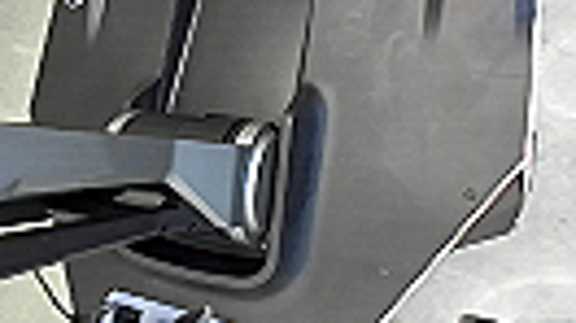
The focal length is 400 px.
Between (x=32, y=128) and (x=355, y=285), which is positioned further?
(x=355, y=285)

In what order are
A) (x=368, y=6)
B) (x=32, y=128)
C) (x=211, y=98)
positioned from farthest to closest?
(x=211, y=98) > (x=368, y=6) > (x=32, y=128)

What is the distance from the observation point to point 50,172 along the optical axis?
0.179 metres

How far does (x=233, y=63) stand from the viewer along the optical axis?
1.655 ft

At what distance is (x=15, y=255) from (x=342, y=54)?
0.340 metres

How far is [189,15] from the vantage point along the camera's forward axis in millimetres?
531

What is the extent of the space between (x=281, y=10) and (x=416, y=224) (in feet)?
1.015

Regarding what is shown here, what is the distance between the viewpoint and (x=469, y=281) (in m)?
0.653

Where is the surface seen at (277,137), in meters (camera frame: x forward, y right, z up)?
(0.385, -0.011, 0.024)

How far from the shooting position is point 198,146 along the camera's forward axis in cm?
30.0

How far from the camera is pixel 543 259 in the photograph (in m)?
0.620

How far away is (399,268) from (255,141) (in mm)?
181

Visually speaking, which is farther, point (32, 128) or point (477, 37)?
point (477, 37)

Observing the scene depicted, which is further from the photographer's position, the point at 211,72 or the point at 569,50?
the point at 569,50

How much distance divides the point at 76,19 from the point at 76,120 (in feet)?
0.498

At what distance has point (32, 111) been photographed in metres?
0.574

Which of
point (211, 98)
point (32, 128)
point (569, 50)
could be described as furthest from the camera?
point (569, 50)

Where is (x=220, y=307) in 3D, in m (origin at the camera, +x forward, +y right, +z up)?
(0.428, -0.072, -0.156)

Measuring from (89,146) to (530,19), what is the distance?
1.302ft

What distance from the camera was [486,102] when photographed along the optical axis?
380mm

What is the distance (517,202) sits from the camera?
385 millimetres

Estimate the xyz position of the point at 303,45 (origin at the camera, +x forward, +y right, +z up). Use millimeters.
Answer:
(472, 18, 141)

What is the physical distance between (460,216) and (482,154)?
0.062 m
